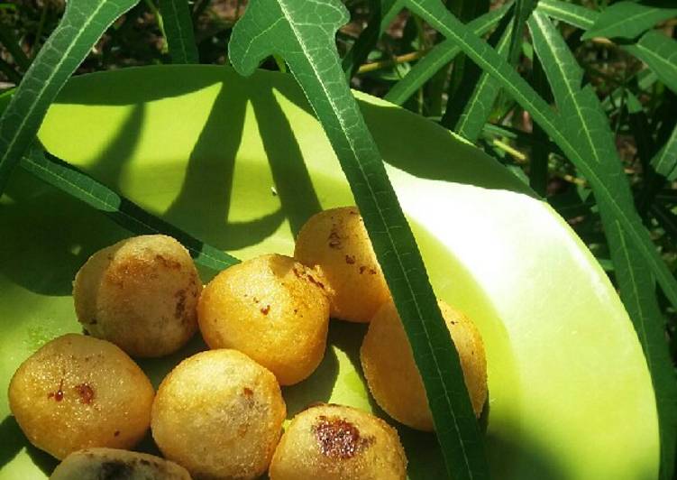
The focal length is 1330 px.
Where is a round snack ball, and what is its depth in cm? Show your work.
Location: (81, 397)
Opposite edges: (9, 390), (151, 402)
Size in pixels = √((151 - 9)² + (402 - 390)²) = 143 px
Physical size ≈ 4.4 cm
Depth = focal length × physical size / size in pixels = 1330 × 4.4 / 143 = 40.9 cm
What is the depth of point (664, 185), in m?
0.52
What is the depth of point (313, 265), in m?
0.45
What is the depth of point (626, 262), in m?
0.46
